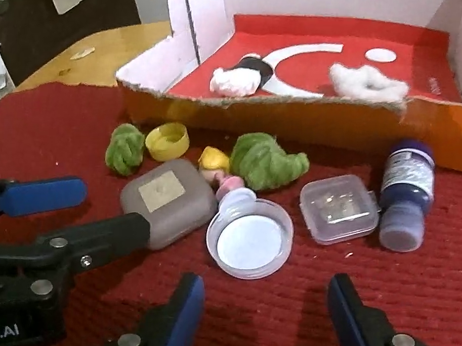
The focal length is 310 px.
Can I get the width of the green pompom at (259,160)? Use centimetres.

3.7 cm

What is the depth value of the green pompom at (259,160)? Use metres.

0.162 m

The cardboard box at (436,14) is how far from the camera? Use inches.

9.8 in

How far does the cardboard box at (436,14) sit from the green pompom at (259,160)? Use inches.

10.7 in

